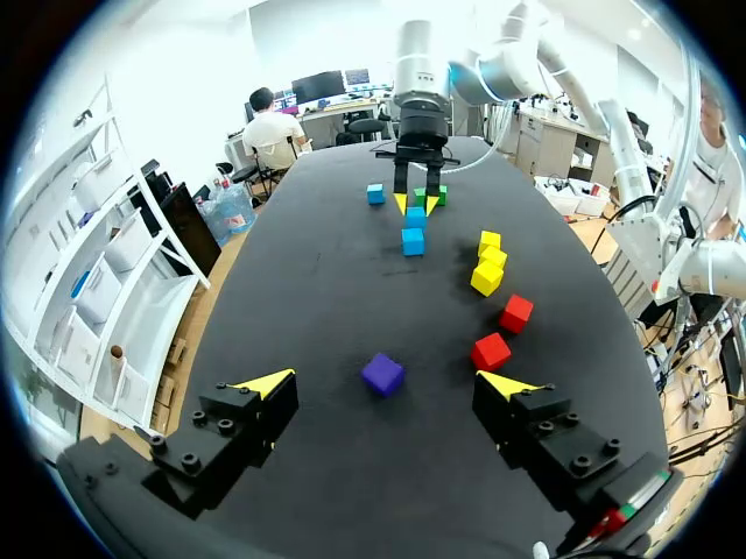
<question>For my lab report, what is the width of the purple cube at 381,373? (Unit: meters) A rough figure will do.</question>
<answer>Roughly 0.04 meters</answer>
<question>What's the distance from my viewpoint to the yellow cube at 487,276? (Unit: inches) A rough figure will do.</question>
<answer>Roughly 12 inches</answer>
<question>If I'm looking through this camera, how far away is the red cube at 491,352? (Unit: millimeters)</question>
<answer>Roughly 227 millimeters</answer>
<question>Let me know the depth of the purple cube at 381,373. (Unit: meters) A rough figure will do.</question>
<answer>Roughly 0.23 meters</answer>
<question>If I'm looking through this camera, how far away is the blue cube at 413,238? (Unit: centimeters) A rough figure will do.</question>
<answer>Roughly 35 centimeters</answer>
